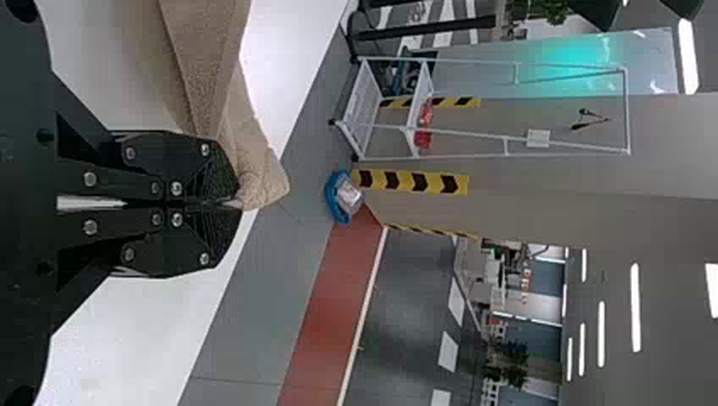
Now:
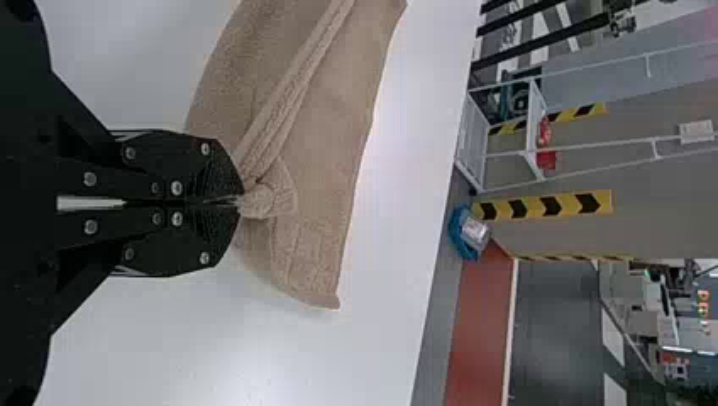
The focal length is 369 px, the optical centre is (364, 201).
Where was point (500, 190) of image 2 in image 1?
[379, 160]
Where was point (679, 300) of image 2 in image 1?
[512, 276]
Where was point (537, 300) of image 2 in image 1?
[399, 265]
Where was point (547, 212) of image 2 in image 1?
[416, 187]
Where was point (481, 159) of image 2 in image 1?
[368, 128]
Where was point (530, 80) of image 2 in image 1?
[423, 61]
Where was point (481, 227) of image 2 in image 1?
[356, 193]
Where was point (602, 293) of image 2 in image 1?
[455, 265]
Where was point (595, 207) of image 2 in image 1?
[454, 189]
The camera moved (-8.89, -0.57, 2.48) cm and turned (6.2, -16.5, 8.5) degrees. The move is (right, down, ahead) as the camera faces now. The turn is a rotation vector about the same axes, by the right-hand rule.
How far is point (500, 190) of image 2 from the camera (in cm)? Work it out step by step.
Match in image 1: (379, 160)
Lens distortion: small
Without the rotation = (379, 160) rotated by (-6.2, 16.5, -8.5) degrees = (485, 189)
Disparity in x = 485 - 500 = -15 px
Pixels from centre = 485 - 364 = 121 px
Depth = (focal length * move right - pixels from centre * move ahead) / disparity = (369 * (-8.89) - 121 * 2.48) / (-15) = (-3280.41 - 300.08) / (-15) = -3580.49 / (-15) = 238.7 cm
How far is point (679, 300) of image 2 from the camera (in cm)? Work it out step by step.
Match in image 1: (512, 276)
Lens distortion: small
Without the rotation = (512, 276) rotated by (-6.2, 16.5, -8.5) degrees = (679, 300)
Disparity in x = 679 - 679 = 0 px, too small to triangulate
Depth: about 940.2 cm
